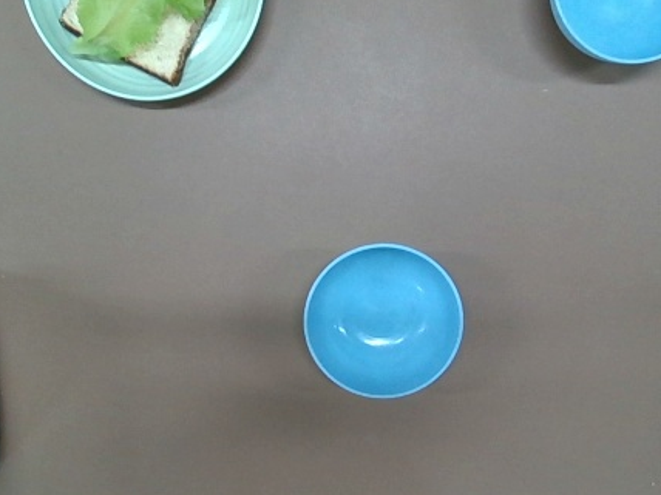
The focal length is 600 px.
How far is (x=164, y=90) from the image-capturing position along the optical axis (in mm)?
528

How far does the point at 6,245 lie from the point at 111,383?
0.159 metres

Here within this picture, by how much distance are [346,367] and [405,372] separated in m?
0.054

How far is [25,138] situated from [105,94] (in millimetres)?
83

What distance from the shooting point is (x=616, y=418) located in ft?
1.836

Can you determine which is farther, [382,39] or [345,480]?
[345,480]

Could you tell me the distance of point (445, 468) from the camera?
57.0 cm

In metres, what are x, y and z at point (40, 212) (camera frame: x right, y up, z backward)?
(-0.264, 0.032, -0.554)

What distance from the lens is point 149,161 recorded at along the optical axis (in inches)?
21.54

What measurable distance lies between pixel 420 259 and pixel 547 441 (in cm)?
22.4

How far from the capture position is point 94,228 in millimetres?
555

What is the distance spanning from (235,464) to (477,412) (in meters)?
0.242

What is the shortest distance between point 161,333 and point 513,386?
33.8 centimetres

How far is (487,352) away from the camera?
55.7 centimetres

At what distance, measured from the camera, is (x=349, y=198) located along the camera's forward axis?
546mm

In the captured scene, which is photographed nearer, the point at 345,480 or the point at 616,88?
the point at 616,88

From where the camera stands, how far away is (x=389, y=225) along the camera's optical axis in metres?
0.547

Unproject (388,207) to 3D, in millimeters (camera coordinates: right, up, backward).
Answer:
(53, 36, -546)

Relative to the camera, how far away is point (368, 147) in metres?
0.541

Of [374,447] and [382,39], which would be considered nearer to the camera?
[382,39]

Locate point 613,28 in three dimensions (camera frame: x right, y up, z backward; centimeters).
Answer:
(24.0, 18.5, -51.4)
